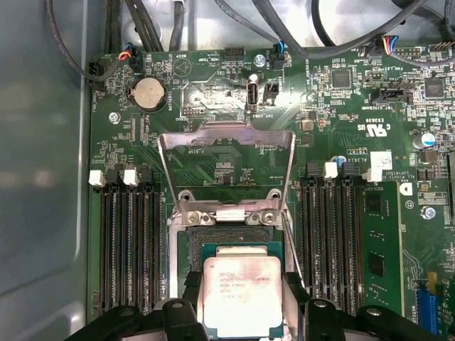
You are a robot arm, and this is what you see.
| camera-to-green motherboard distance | 15.4 centimetres |
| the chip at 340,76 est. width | 1.1 centimetres |
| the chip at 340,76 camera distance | 17.9 centimetres |
